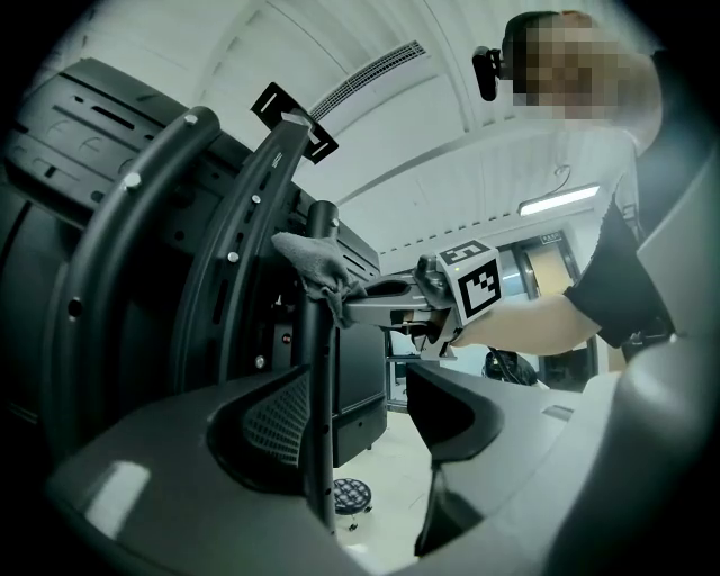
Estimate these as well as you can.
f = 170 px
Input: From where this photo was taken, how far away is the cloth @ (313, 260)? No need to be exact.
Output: ~7in
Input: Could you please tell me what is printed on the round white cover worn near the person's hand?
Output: The cover is actually box-shaped rather than round, and it has black and white square marker patterns on it.
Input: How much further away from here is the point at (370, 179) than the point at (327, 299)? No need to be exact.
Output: ~46in
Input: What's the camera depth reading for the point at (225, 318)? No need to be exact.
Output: ~6in
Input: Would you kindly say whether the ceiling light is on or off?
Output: It is on.
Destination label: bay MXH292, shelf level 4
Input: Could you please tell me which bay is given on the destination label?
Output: The bay on the label is MXH292.
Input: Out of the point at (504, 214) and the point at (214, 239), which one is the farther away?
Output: the point at (504, 214)
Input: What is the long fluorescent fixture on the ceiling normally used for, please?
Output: Lighting the room.
